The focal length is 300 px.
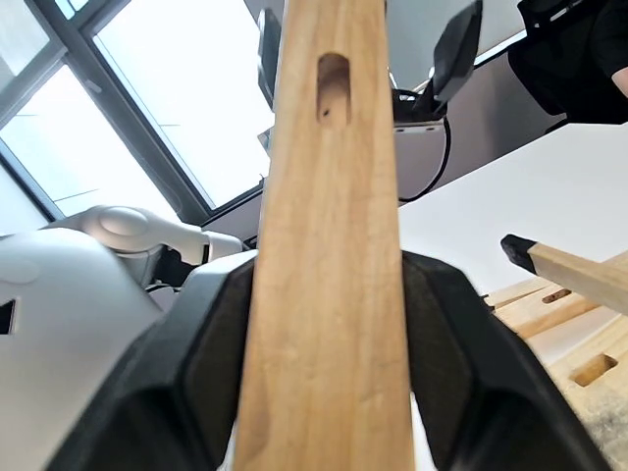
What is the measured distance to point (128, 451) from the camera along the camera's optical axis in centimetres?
5.2

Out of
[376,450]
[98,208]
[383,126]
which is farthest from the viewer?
[98,208]

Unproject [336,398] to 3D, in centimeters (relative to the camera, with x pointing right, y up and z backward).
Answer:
(0.4, -3.5, -6.9)

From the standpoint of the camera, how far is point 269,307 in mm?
75

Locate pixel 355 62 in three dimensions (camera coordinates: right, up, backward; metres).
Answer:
(0.012, 0.061, -0.097)

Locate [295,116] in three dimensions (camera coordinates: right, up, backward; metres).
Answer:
(-0.007, 0.042, -0.093)

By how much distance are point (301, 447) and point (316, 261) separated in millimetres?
43

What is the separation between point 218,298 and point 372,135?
0.215 ft

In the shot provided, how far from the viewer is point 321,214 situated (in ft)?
0.28

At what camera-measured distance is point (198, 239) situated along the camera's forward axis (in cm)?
30.8

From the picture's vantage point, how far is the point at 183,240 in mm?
295

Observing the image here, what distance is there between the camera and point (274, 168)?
8.9 centimetres

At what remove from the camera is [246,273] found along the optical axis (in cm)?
7.7

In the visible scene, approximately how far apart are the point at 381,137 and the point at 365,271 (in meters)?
0.04

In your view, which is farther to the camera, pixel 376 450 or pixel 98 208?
pixel 98 208

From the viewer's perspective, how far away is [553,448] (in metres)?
0.04

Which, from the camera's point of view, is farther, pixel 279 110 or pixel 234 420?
pixel 279 110

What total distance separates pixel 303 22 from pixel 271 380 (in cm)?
11.3

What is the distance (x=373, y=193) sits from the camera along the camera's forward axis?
0.09 meters

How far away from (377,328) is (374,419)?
0.02m

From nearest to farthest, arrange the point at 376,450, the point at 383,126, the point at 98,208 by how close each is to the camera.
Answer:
the point at 376,450, the point at 383,126, the point at 98,208

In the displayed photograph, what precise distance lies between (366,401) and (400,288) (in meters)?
0.03

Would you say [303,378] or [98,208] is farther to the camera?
[98,208]
